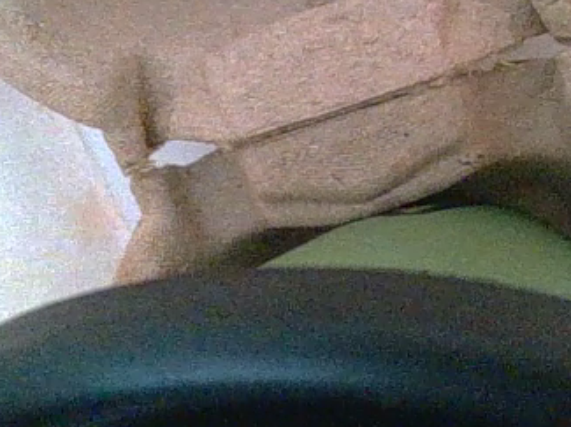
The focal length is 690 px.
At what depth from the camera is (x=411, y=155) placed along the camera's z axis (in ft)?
0.309

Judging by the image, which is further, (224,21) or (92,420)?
(224,21)

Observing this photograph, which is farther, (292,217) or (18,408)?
(292,217)

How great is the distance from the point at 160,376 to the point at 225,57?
0.057 meters

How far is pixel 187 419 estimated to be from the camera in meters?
0.055

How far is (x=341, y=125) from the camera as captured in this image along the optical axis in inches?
3.81

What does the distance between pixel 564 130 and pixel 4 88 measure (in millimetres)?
100

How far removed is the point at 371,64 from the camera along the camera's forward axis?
0.310 feet

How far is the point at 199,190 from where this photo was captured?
0.361 feet

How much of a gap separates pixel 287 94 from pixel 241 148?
1.0 cm

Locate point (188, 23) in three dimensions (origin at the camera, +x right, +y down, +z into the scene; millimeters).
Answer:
(-15, -31, 114)

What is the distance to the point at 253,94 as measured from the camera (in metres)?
0.098

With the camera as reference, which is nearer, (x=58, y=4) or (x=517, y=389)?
(x=517, y=389)

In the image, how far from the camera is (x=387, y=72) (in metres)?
0.094

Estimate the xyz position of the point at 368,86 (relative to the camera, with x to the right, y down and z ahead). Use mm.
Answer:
(12, -18, 95)

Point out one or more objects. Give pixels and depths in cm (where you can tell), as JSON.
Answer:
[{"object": "takeout coffee", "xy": [477, 250]}, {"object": "brown pulp cup carrier", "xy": [329, 53], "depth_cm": 9.6}]

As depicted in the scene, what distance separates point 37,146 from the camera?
13.5 cm
